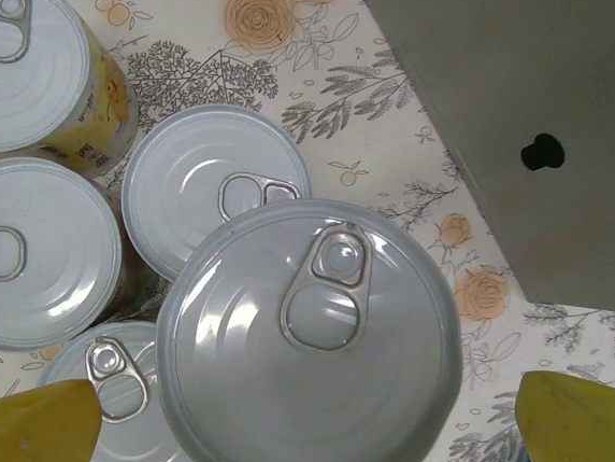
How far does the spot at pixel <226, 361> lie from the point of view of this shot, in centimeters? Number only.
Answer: 10
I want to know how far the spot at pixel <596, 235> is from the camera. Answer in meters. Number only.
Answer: 0.16
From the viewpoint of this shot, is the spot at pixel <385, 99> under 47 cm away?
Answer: Yep.
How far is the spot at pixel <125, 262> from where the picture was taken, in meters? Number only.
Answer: 0.17
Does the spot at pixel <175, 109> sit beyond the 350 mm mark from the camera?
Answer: Nope.
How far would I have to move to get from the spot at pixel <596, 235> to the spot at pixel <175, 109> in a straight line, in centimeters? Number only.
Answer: 21
